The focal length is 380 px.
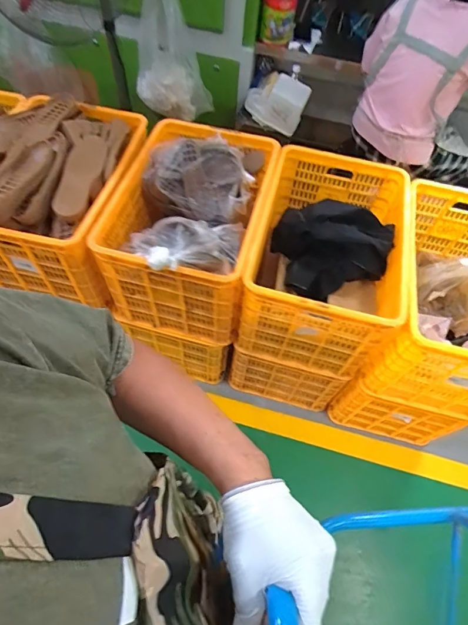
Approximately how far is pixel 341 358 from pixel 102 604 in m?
1.030

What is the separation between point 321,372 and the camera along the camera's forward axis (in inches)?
50.56

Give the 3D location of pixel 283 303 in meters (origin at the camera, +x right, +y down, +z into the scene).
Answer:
(0.130, -0.022, 0.995)

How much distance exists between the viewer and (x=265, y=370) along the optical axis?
4.538 feet

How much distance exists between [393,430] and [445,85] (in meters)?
1.238

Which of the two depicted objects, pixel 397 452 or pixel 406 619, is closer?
pixel 406 619

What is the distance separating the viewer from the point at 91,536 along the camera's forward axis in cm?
21.8

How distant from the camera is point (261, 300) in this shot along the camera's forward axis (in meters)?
1.019

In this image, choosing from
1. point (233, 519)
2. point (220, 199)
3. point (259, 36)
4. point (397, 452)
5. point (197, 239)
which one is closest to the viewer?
point (233, 519)

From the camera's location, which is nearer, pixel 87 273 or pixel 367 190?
pixel 87 273

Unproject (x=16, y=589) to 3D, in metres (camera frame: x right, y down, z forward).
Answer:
(-0.100, 0.128, 0.176)

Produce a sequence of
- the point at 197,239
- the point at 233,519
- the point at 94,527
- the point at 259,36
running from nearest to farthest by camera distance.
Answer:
1. the point at 94,527
2. the point at 233,519
3. the point at 197,239
4. the point at 259,36

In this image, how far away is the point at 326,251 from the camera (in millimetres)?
1136

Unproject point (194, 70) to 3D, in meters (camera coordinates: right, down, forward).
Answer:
(-0.177, -1.097, 1.727)

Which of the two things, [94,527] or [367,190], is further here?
[367,190]

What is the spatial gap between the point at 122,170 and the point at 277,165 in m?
0.501

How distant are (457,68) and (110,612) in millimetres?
1653

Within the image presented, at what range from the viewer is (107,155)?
3.764ft

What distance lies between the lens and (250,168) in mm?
1327

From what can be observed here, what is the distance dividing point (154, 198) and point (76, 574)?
1254 millimetres

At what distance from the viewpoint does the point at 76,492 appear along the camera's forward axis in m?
0.226

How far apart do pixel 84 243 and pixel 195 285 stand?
1.041 feet

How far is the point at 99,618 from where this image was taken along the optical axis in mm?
204
